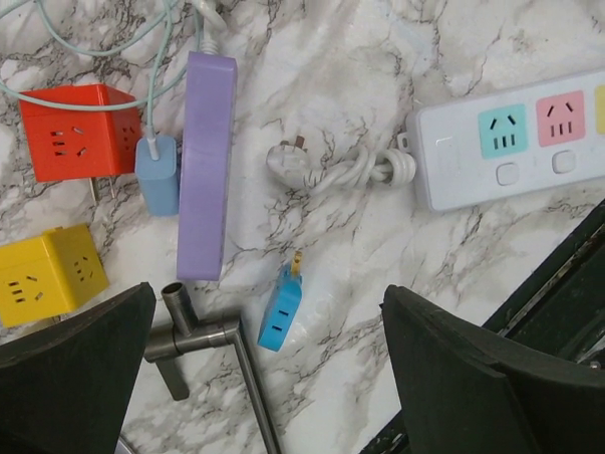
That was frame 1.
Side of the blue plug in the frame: left.
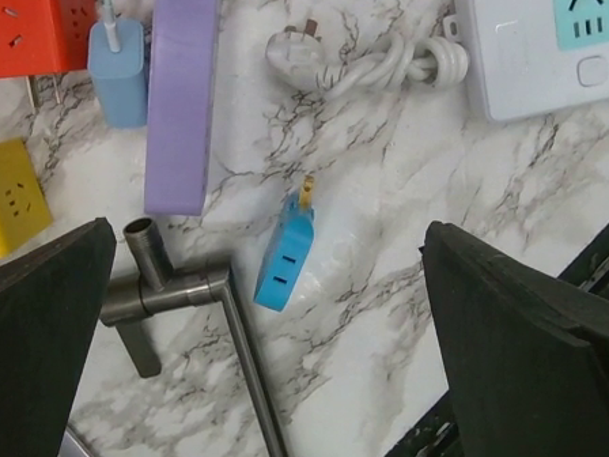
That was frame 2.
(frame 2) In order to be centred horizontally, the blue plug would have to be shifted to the right.
